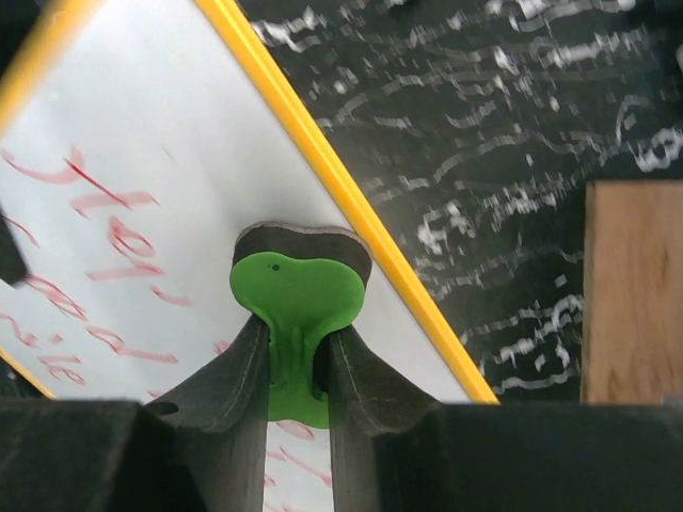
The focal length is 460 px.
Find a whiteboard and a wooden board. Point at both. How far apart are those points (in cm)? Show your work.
Whiteboard: pixel (140, 159), depth ≈ 13.8 cm
Wooden board: pixel (671, 232), depth ≈ 36.6 cm
Difference in the image plane ≈ 34.2 cm
Depth difference = 36.6 - 13.8 = 22.8 cm
Total distance = sqrt(difference in the image plane^2 + depth difference^2) = sqrt(34.2^2 + 22.8^2) = 41.1 cm
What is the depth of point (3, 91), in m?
0.144
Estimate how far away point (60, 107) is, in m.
0.137
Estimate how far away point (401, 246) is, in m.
0.369
